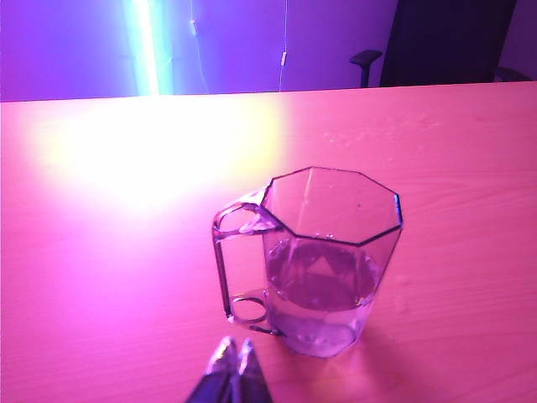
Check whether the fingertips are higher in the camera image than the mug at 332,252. no
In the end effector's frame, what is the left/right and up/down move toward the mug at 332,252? right 36 mm, down 32 mm
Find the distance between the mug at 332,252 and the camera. 186 mm
